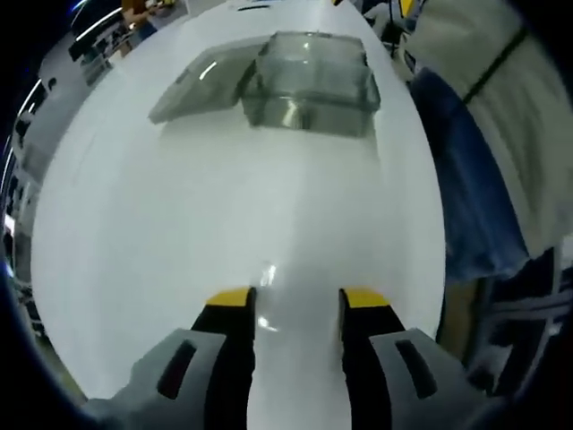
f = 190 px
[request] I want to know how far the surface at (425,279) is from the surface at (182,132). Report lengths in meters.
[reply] ~0.282 meters
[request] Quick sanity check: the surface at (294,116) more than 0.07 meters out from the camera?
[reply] Yes
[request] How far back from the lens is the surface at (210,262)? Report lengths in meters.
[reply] ~0.131 meters
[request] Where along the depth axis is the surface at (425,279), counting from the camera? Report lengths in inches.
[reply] ~4.9 inches
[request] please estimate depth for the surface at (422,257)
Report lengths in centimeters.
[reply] ~13.0 centimeters
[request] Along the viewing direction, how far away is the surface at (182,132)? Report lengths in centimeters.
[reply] ~17.4 centimeters
